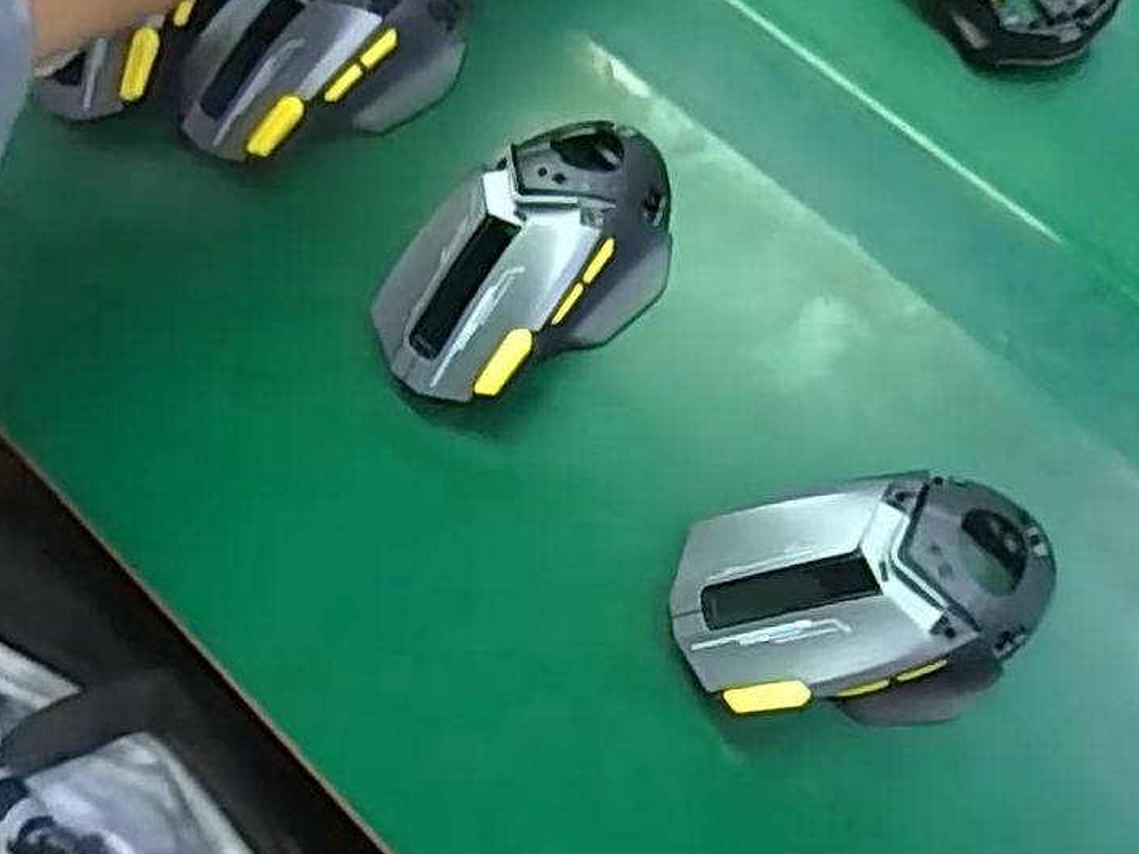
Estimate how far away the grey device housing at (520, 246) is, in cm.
37.2
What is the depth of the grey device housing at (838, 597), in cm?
32.9
